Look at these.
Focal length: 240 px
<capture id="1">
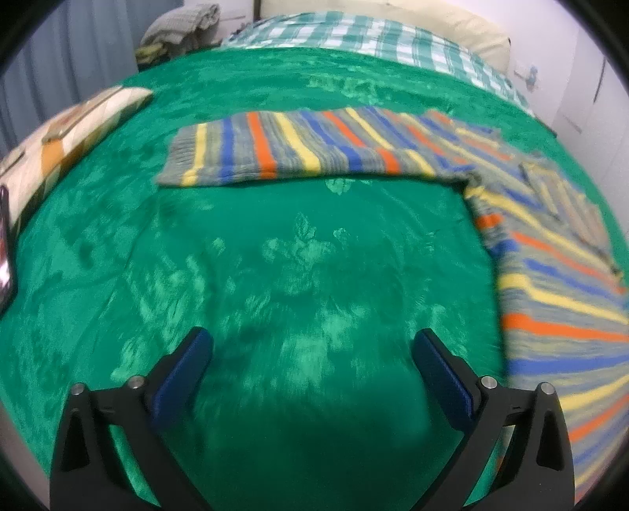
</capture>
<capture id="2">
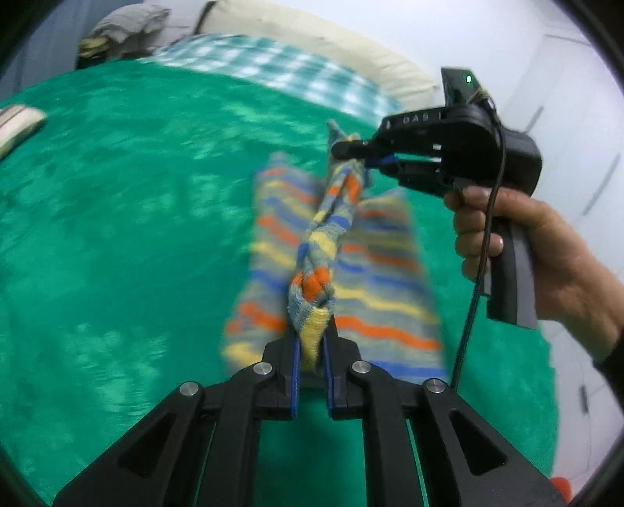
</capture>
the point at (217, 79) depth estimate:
0.583 metres.
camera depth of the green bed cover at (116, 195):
0.172 metres.
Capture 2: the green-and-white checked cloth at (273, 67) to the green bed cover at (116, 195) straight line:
1.141 metres.
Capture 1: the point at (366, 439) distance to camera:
0.078 metres.
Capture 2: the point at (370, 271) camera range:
0.222 metres.
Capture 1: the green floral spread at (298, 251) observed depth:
0.128 metres.
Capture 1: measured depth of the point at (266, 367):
0.096 metres.
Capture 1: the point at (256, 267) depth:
0.122 metres.
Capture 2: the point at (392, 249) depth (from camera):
0.253 metres.
